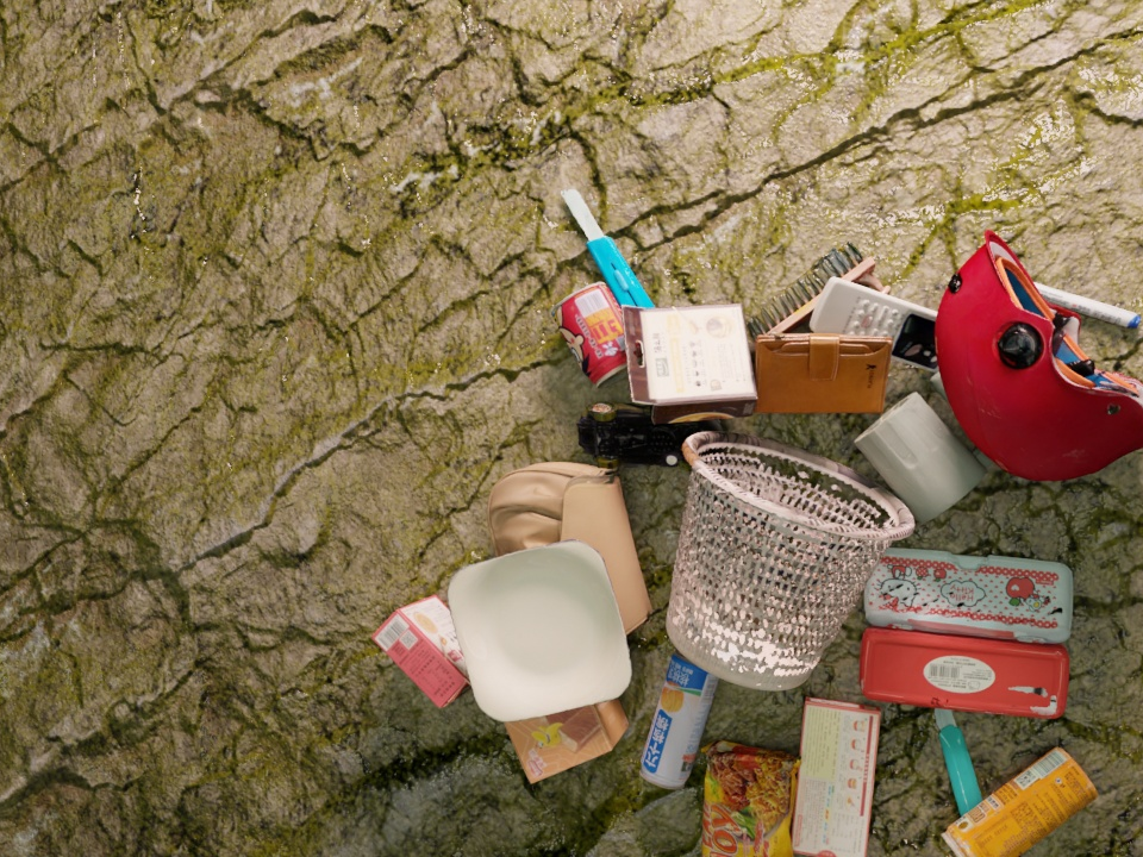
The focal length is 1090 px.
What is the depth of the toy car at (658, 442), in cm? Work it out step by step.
Opposite edges: (576, 427), (722, 427)
Actual size parallel to the image plane: about 15.0 cm
Size in the image = 722 - 576 = 146 px
Distance = focal length * actual size / size in the image = 1090 * 15.0 / 146 = 112.0 cm
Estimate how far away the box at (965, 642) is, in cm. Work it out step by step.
Opposite edges: (863, 633), (1071, 632)
Actual size parallel to the image plane: about 20.6 cm
Size in the image = sqrt((1071 - 863)^2 + (633 - 632)^2) = 208 px
Distance = focal length * actual size / size in the image = 1090 * 20.6 / 208 = 108.0 cm
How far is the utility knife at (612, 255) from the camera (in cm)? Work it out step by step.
Opposite edges: (563, 190), (639, 307)
Actual size parallel to the image plane: about 14.7 cm
Size in the image = sqrt((639 - 563)^2 + (307 - 190)^2) = 140 px
Distance = focal length * actual size / size in the image = 1090 * 14.7 / 140 = 114.5 cm
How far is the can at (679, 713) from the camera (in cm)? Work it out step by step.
Opposite edges: (695, 665), (659, 787)
Actual size parallel to the image plane: about 13.1 cm
Size in the image = sqrt((695 - 659)^2 + (787 - 665)^2) = 127 px
Distance = focal length * actual size / size in the image = 1090 * 13.1 / 127 = 112.4 cm
